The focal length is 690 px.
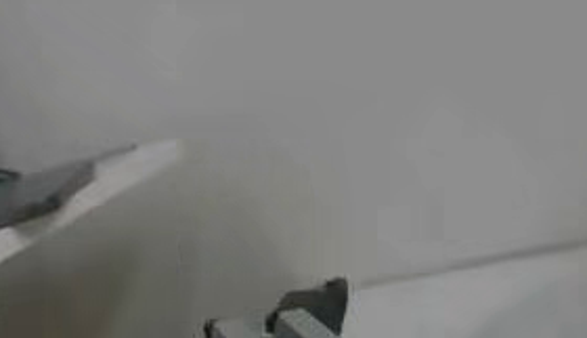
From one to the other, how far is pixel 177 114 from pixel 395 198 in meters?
0.256

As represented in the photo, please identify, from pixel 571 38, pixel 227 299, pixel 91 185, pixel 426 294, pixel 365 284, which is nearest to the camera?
pixel 91 185

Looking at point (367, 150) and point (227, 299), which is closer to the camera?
point (367, 150)

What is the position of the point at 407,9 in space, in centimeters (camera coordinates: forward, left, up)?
(68.6, -11.5, 16.1)

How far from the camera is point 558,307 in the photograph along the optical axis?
0.580 metres

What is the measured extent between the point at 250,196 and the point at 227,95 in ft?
0.374

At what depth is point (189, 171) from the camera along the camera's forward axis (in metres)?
0.811

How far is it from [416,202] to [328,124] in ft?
0.412

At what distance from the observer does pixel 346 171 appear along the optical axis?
0.753 m

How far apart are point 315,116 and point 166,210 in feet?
0.690

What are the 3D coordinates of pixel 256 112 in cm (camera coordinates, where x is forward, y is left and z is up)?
(76.8, 3.6, 6.1)

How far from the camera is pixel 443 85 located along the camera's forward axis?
69.5 cm

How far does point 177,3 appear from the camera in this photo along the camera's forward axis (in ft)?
2.507

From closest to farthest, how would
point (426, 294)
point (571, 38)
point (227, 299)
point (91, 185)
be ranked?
point (91, 185) < point (571, 38) < point (426, 294) < point (227, 299)

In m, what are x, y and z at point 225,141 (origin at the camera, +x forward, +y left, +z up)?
(0.788, 0.070, 0.030)

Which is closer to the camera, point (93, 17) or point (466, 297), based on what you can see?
point (466, 297)

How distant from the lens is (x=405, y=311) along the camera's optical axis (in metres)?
0.674

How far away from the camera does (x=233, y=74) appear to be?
765mm

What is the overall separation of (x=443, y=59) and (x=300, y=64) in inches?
5.95

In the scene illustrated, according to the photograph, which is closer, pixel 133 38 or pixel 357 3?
pixel 357 3

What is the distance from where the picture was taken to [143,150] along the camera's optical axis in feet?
2.343

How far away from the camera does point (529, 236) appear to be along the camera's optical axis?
0.707 meters

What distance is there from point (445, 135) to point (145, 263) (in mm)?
384
